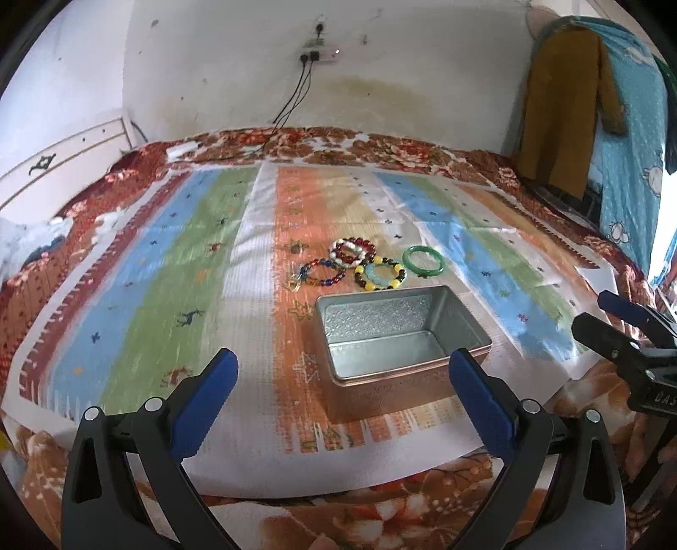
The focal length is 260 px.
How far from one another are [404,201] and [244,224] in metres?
0.409

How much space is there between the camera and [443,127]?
1.104 m

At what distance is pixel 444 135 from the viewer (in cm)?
113.2

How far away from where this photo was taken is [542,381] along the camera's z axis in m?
0.229

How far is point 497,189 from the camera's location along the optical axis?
997 millimetres

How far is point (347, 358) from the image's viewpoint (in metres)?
0.256

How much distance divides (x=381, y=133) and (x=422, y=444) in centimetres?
125.3

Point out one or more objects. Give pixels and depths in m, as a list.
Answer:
- open rectangular silver metal tin (402, 347): 0.271 m

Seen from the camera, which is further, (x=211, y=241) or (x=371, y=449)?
(x=211, y=241)

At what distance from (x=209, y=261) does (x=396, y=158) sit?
2.968 feet

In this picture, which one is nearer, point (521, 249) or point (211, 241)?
point (211, 241)

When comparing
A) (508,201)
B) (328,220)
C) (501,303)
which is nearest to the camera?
(501,303)

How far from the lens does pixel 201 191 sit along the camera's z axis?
582mm

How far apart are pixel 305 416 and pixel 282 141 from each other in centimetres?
107.4

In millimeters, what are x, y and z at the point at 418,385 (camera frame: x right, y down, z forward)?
(61, 85, 191)

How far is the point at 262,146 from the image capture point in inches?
36.32

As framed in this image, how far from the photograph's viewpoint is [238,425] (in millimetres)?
183

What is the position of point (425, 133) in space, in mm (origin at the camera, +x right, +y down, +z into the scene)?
(418, -741, 1118)
